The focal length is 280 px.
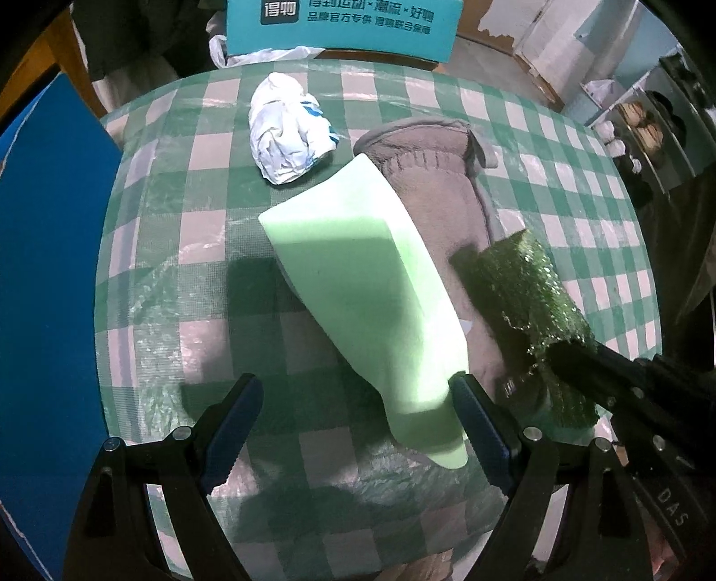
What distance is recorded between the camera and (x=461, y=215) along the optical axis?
142mm

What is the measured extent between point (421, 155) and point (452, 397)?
0.125 meters

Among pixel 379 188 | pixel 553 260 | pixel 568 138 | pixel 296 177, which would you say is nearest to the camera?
pixel 379 188

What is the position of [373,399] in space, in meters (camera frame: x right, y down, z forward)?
(0.009, 0.063, 0.151)

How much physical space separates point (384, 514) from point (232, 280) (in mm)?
167

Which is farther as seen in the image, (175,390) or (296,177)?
(296,177)

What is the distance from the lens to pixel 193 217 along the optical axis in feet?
0.481

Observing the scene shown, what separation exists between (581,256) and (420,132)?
0.722 feet

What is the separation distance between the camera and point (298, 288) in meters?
0.119

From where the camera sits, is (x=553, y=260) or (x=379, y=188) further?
(x=553, y=260)

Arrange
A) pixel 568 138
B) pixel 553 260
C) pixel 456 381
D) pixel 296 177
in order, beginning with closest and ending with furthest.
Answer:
1. pixel 456 381
2. pixel 296 177
3. pixel 553 260
4. pixel 568 138

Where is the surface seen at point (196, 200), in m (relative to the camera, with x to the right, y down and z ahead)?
(-0.104, -0.059, 0.149)

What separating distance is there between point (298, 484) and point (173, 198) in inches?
7.56

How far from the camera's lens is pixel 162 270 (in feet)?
0.437

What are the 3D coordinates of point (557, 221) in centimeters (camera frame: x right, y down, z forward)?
(20.2, -7.2, 22.1)

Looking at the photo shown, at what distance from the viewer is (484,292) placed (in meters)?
0.139

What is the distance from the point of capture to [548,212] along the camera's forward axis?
221 mm

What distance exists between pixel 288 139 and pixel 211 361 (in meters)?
0.131

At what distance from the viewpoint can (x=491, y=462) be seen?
66 millimetres

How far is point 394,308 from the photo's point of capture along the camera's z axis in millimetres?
110

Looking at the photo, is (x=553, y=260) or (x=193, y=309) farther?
(x=553, y=260)

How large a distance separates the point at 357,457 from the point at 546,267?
137mm

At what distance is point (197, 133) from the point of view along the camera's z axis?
15.7 centimetres
